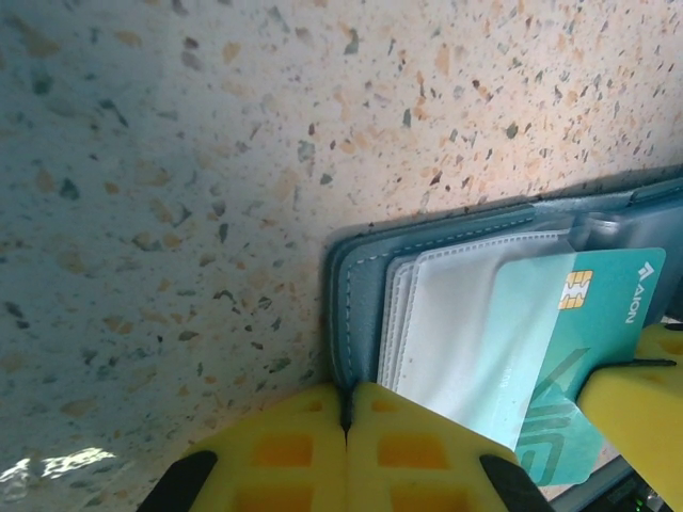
<question>Estimate how much forward motion is left before the fingertips draw even with the thin teal credit card at [610, 285].
a. 30 mm b. 14 mm</question>
<answer>a.</answer>
<question>Looking at the gripper, is the thin teal credit card at [610, 285] off to its left or its right?
a. left b. right</question>
<answer>b.</answer>
